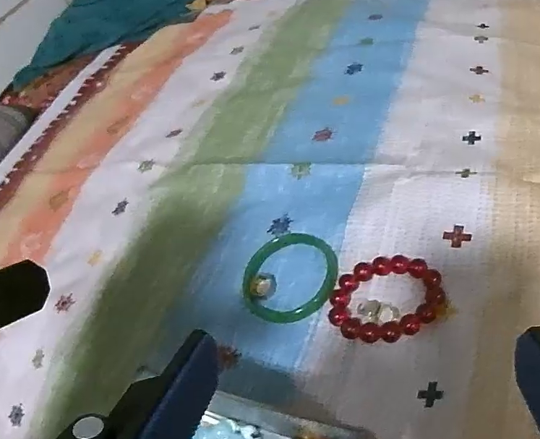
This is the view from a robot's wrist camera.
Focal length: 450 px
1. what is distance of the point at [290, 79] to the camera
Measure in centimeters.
51.5 cm
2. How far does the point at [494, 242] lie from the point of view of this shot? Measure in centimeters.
27.9 cm
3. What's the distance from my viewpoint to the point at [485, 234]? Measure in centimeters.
28.6 cm
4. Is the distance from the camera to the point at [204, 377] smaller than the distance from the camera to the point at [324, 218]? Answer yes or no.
yes
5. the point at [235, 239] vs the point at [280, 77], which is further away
the point at [280, 77]
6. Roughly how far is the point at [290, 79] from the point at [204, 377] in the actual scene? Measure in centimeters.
45.8 cm
